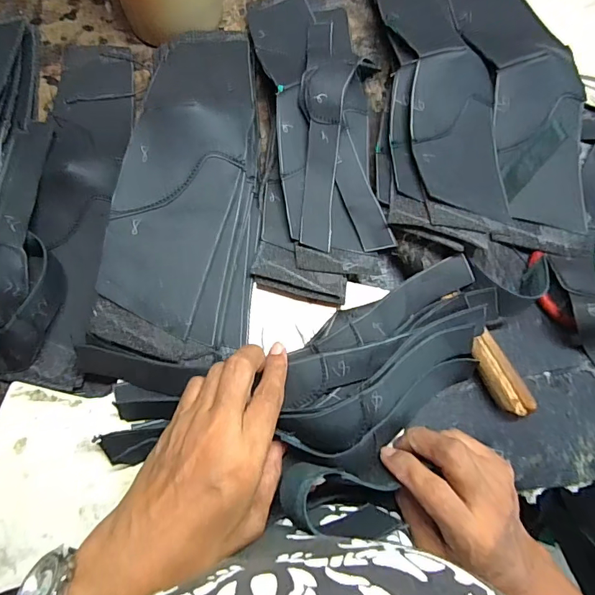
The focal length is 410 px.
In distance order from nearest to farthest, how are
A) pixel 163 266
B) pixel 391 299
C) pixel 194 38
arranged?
pixel 163 266 → pixel 391 299 → pixel 194 38

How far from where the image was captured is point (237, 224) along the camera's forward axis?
1.035 ft

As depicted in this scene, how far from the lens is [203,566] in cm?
23.8

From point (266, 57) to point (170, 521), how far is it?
37.8 centimetres

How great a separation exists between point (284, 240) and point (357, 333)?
0.323ft

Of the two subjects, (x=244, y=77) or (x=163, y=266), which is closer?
(x=163, y=266)

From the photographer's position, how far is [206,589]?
0.210 meters

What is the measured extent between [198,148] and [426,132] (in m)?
0.206

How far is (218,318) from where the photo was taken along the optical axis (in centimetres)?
30.8

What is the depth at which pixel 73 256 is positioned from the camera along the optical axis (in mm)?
333

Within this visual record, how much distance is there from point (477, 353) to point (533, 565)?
0.468ft

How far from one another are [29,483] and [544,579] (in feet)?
1.197

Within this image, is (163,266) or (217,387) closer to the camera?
(217,387)

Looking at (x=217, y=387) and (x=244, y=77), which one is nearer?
(x=217, y=387)

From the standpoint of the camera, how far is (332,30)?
401 mm

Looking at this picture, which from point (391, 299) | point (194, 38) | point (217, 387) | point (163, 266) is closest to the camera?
point (217, 387)

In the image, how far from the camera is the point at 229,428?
246 mm

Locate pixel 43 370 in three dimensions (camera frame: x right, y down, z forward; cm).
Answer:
(-20.4, 5.6, 32.2)

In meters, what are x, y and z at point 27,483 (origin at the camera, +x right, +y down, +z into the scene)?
(-0.194, 0.130, 0.299)

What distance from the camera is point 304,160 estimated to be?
1.143 feet

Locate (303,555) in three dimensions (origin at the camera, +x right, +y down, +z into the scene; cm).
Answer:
(0.1, 12.9, 23.3)

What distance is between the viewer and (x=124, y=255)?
28.7 centimetres

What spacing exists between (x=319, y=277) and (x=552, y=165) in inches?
10.12
